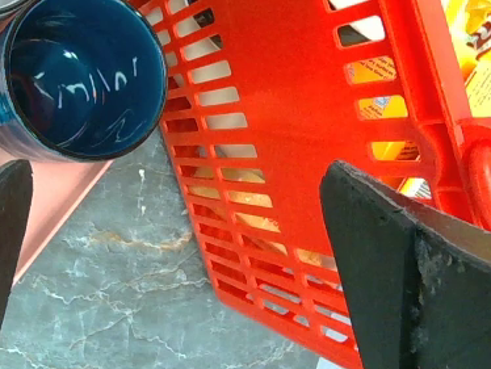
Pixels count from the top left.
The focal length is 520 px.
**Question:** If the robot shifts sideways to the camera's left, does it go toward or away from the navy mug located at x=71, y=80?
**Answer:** toward

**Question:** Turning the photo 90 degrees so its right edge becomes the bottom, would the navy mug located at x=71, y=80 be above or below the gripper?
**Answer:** above

